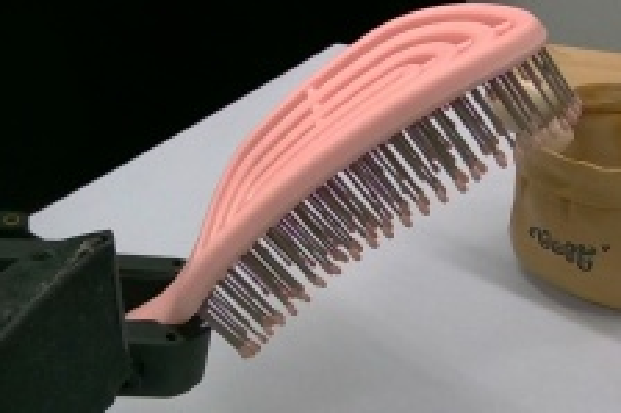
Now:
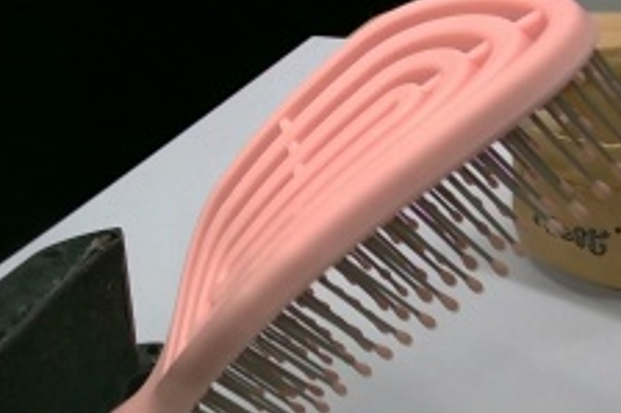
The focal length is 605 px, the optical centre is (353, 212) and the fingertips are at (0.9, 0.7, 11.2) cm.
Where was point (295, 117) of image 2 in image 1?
[320, 86]
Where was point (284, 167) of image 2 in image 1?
[308, 120]
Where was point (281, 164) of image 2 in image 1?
[306, 118]
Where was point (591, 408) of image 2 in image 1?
[566, 409]
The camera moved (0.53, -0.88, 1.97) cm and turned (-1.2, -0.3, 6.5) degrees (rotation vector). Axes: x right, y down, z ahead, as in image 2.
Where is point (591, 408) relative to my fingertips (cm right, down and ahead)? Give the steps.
Same point in image 1: (566, 409)
Lens distortion: small
With the camera's turn undone = (566, 409) rotated by (1.2, 0.3, -6.5) degrees = (588, 370)
Parallax in y = 370 - 408 = -38 px
Pixels from centre = 370 - 212 = 158 px
Depth = (focal length · move down - pixels from centre · move ahead) / parallax = (605 · (-0.88) - 158 · 1.97) / (-38) = (-532.4 - 311.26) / (-38) = -843.66 / (-38) = 22.2 cm
Right of the camera = (x - centre x) · depth / focal length = (591 - 353) · 22.2 / 605 = 8.7 cm
Down from the camera = (y - centre y) · depth / focal length = (408 - 212) · 22.2 / 605 = 7.2 cm
Offset = (right, down, depth) - fingertips = (8.7, 7.2, 22.2) - (0.9, 0.7, 11.2) = (7.8, 6.5, 11.0) cm
Between the fingers? no
